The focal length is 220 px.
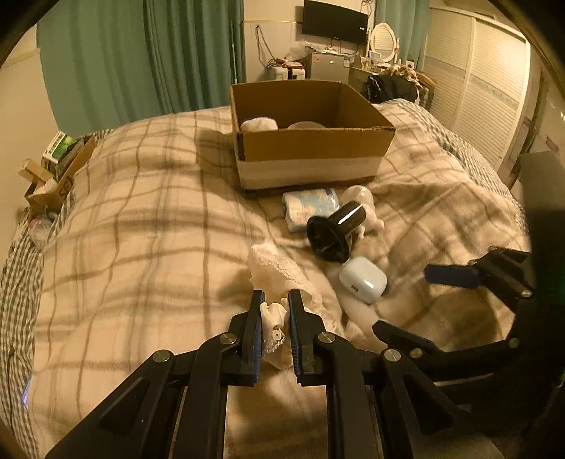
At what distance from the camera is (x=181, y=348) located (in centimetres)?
10.4

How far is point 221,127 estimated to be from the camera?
35.7cm

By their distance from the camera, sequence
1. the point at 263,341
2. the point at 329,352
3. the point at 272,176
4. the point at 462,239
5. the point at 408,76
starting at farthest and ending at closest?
the point at 408,76 > the point at 272,176 > the point at 462,239 > the point at 263,341 > the point at 329,352

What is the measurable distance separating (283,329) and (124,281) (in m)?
0.12

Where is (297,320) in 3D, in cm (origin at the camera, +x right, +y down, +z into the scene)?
(0.9, 3.4, 8.8)

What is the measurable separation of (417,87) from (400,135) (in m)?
1.32

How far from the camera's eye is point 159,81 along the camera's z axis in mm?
1219

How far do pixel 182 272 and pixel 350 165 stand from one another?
23.6cm

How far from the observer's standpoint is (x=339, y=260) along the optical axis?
0.733 ft

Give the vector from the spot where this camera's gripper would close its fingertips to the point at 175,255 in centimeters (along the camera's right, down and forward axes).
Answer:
(-8.0, -2.4, 2.8)

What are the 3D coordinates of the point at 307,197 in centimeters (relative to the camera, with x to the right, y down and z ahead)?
(3.8, -5.4, 26.6)

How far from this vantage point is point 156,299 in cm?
12.5

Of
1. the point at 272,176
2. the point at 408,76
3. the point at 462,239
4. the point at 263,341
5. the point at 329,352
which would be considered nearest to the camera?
the point at 329,352

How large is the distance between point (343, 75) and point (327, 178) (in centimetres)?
190.5

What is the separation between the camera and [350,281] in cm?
20.6

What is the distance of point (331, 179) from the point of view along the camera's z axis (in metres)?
0.28

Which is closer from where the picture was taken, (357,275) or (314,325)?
(314,325)

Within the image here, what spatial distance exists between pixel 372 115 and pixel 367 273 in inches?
8.92

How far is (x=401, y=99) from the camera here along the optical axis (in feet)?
1.38

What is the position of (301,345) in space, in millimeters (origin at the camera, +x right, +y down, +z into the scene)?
(9, 39, 73)

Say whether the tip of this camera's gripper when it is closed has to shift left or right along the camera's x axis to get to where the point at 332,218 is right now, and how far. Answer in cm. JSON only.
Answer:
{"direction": "right", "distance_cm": 5.4}

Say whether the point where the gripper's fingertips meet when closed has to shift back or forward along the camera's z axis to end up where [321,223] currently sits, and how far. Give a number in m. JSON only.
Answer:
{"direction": "forward", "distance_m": 0.081}

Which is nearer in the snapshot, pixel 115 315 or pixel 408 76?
pixel 115 315

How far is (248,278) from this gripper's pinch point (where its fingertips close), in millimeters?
39

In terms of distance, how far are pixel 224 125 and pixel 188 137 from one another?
0.10 m

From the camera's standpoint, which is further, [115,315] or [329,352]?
[115,315]

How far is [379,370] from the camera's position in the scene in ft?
0.20
